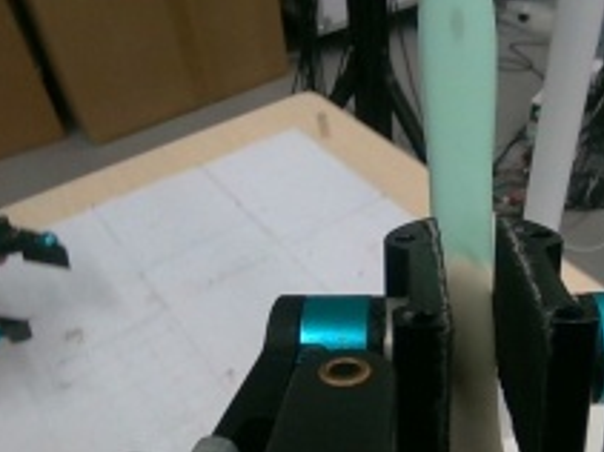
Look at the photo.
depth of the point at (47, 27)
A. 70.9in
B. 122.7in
A
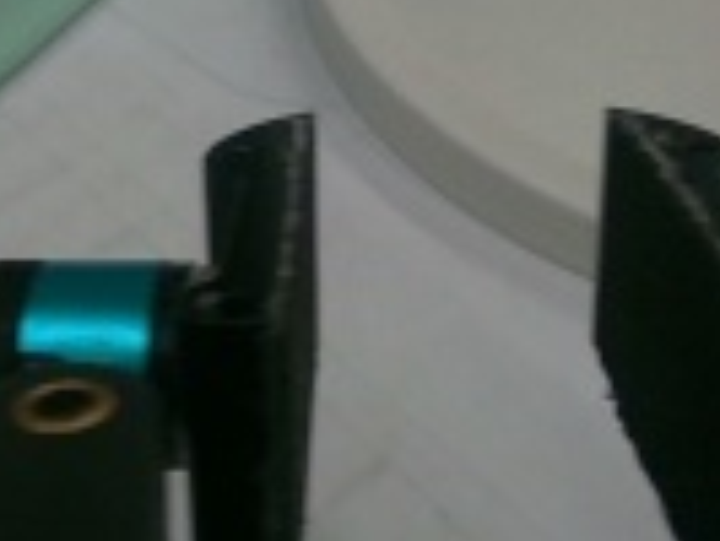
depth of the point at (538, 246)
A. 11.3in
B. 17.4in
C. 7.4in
C
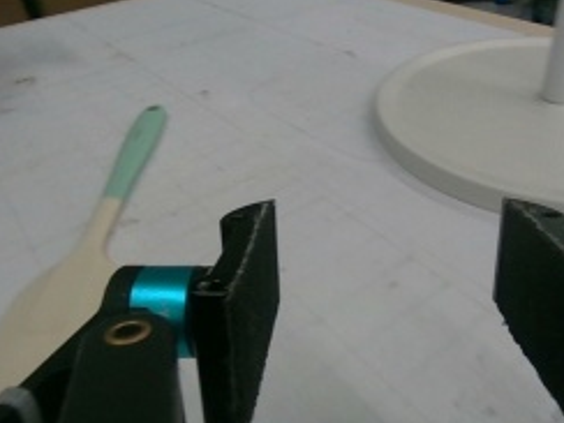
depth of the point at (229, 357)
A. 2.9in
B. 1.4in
A
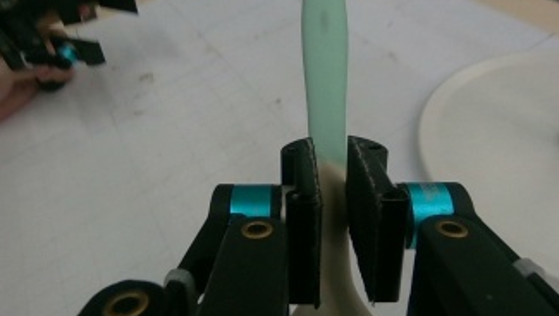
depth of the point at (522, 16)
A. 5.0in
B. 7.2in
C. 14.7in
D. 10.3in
C
